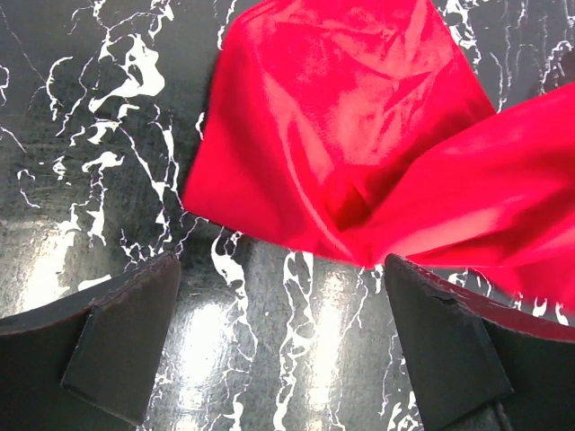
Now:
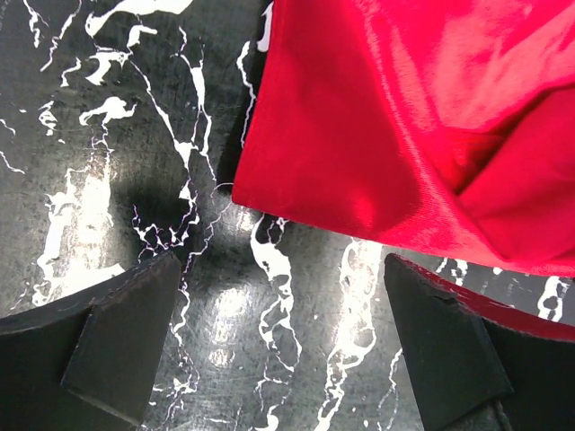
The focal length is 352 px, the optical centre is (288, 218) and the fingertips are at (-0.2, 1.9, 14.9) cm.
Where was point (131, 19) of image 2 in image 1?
[121, 100]
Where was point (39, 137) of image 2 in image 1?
[52, 181]
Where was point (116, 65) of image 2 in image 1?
[110, 130]
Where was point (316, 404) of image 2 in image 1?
[274, 390]
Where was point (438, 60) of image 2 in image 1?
[338, 119]
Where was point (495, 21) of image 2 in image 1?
[375, 93]
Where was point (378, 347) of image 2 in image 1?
[320, 338]
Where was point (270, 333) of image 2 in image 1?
[231, 328]
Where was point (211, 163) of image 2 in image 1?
[179, 196]
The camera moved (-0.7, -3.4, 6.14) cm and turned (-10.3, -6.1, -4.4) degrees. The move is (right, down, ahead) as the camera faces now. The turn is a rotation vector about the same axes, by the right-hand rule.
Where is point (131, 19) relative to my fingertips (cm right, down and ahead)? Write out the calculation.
In image 1: (121, 100)
Lens distortion: small
Without the rotation = (121, 100) rotated by (10.3, 6.1, 4.4) degrees = (165, 19)
Disparity in x = 165 - 131 = 34 px
Pixels from centre = 165 - 288 = -123 px
Depth = (focal length * move right - pixels from centre * move ahead) / disparity = (352 * (-0.7) - (-123) * 6.14) / 34 = (-246.4 - (-755.22)) / 34 = 508.82 / 34 = 15.0 cm
Right of the camera: about -6.8 cm
Down from the camera: about -8.6 cm
Offset = (right, down, depth) - fingertips = (-6.8, -8.6, 15.0) - (-0.2, 1.9, 14.9) = (-6.6, -10.5, 0.1) cm
Between the fingers? no
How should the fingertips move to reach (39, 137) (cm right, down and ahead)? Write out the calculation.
In image 1: (52, 181)
Lens distortion: small
Without the rotation = (52, 181) rotated by (10.3, 6.1, 4.4) degrees = (101, 103)
Disparity in x = 101 - 39 = 62 px
Pixels from centre = 101 - 288 = -187 px
Depth = (focal length * move right - pixels from centre * move ahead) / disparity = (352 * (-0.7) - (-187) * 6.14) / 62 = (-246.4 - (-1148.18)) / 62 = 901.78 / 62 = 14.5 cm
Right of the camera: about -10.4 cm
Down from the camera: about -3.4 cm
Offset = (right, down, depth) - fingertips = (-10.4, -3.4, 14.5) - (-0.2, 1.9, 14.9) = (-10.2, -5.3, -0.4) cm
Between the fingers? no
